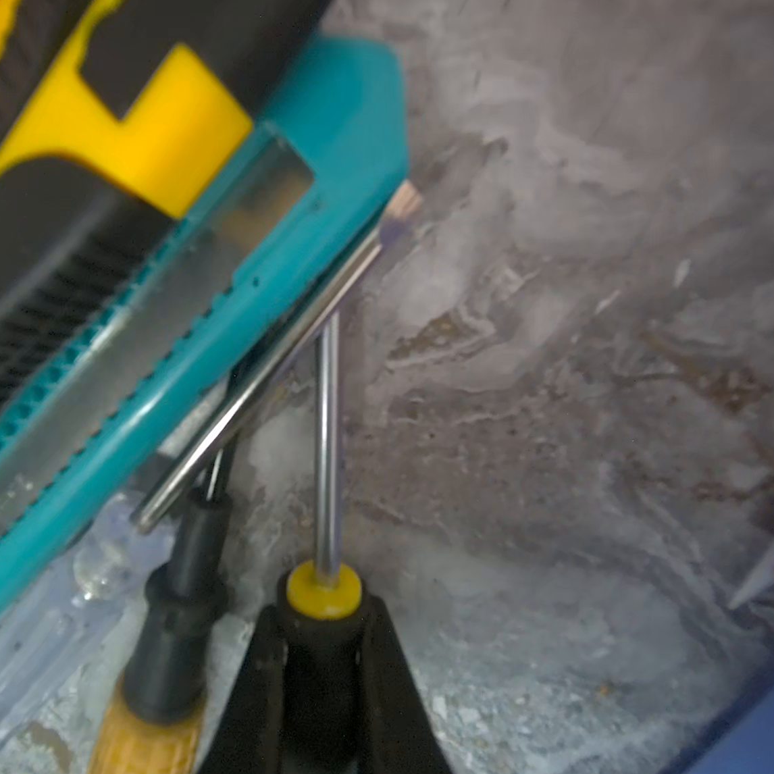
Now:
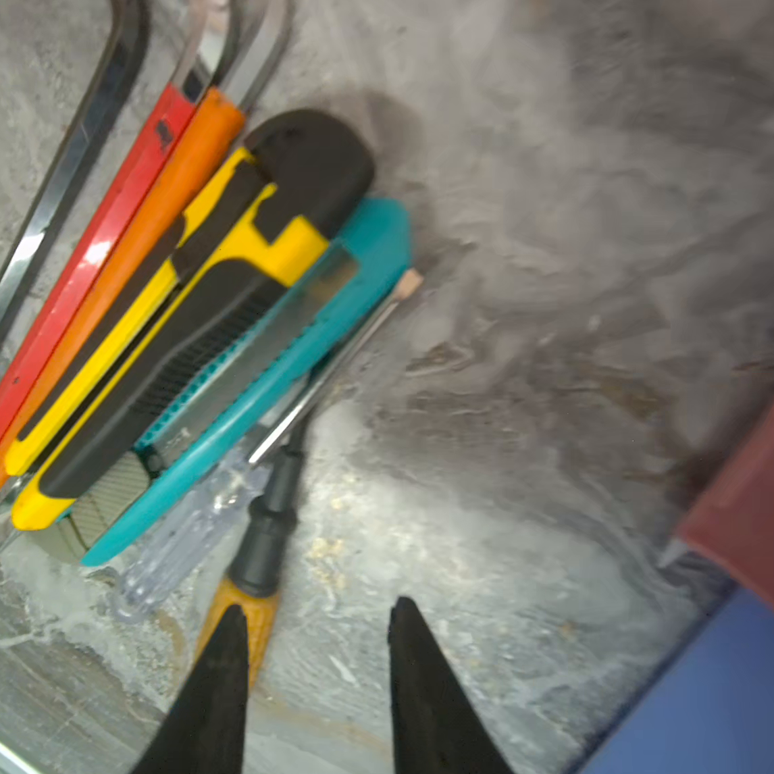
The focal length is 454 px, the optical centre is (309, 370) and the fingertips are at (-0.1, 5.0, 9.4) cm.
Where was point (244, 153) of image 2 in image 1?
out of view
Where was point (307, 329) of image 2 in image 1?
[221, 300]
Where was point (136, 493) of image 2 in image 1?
out of view
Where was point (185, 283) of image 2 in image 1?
out of view
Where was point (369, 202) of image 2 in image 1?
[328, 46]
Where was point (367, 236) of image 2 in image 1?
[326, 119]
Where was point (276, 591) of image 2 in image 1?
[198, 703]
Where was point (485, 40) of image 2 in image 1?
out of view
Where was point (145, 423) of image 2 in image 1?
out of view
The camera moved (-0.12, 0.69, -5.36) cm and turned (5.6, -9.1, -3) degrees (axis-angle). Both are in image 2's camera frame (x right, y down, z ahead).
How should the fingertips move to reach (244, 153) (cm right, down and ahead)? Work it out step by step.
Match in image 1: out of view, so can't triangulate
Depth by eye ≈ 11.6 cm
Right of the camera ≈ -1.7 cm
Down from the camera ≈ -5.2 cm
From the fingertips = (right, down, depth) - fingertips = (-1.7, -5.2, 11.6) - (-0.1, 5.0, 9.4) = (-1.6, -10.2, 2.2) cm
Between the fingers? no
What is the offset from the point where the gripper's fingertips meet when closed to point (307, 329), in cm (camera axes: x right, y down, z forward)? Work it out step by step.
Match in image 1: (221, 300)
Lens distortion: small
Corrected for the turn = (221, 300) rotated by (-5.6, 9.1, 3) degrees = (297, 343)
Parallax in y = 343 - 329 = 14 px
Pixels from centre = 343 - 370 = -27 px
Depth = (focal length * move down - pixels from centre * move ahead) / parallax = (454 * 0.69 - (-27) * (-5.36)) / 14 = (313.26 - 144.72) / 14 = 168.54 / 14 = 12.0 cm
Right of the camera = (x - centre x) * depth / focal length = (307 - 309) * 12.0 / 454 = -0.1 cm
Down from the camera = (y - centre y) * depth / focal length = (329 - 370) * 12.0 / 454 = -1.1 cm
From the fingertips = (right, down, depth) - fingertips = (-0.1, -1.1, 12.0) - (-0.1, 5.0, 9.4) = (0.0, -6.1, 2.6) cm
Between the fingers? no
